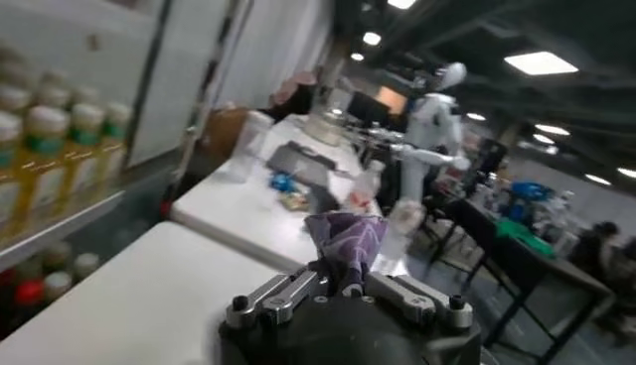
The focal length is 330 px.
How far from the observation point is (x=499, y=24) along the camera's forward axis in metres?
5.421

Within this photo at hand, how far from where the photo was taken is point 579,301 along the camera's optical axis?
88.78 inches

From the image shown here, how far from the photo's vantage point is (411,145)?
227.6 centimetres

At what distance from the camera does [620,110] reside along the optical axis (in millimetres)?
5567

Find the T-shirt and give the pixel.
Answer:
(348, 239)

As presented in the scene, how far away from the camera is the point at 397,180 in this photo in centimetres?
238.0

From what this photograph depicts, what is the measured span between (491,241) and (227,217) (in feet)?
8.005

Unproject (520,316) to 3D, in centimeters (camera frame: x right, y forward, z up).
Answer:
(190.1, 305.9, -121.6)

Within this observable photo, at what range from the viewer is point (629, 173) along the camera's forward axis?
6.064m

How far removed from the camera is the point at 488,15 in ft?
17.534

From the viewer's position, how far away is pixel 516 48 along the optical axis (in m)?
5.807

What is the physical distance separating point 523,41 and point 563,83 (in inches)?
50.10

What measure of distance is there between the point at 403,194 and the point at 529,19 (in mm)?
4600

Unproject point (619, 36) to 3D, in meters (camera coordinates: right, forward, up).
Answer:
(4.070, 4.406, 2.049)

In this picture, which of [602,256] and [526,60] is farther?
[526,60]

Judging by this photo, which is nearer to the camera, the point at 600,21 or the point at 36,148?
the point at 36,148

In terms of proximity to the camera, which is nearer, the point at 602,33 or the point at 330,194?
the point at 330,194

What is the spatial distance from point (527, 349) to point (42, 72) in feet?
10.394
